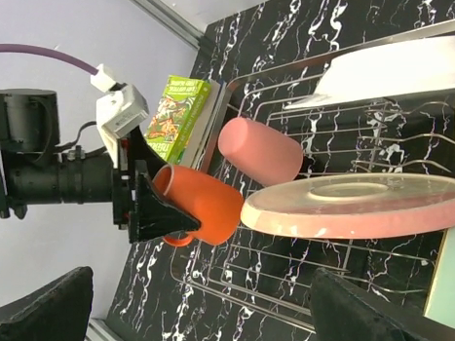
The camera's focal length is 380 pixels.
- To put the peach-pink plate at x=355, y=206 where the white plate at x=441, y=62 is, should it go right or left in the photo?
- Right.
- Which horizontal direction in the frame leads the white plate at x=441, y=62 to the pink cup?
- Left.
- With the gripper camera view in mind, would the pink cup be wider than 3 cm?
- Yep.
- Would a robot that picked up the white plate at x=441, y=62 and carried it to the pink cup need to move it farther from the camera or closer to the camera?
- Farther.
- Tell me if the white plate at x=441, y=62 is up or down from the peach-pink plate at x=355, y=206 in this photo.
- Up.
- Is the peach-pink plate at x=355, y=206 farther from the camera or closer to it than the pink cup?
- Closer.
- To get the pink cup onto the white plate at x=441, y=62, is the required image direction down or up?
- Up.
